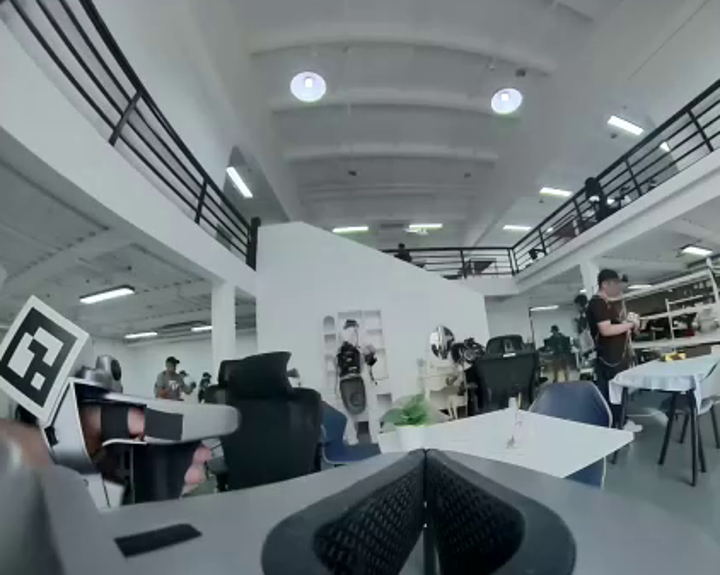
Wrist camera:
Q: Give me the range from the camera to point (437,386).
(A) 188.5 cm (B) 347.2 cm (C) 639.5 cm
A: B
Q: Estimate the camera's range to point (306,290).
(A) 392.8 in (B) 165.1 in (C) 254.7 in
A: B
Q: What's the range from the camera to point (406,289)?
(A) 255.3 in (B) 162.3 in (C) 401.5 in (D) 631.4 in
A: B
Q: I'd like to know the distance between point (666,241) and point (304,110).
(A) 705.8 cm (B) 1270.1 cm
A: A
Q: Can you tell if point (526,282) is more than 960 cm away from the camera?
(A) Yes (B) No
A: B
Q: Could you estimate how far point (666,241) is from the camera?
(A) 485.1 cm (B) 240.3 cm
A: B
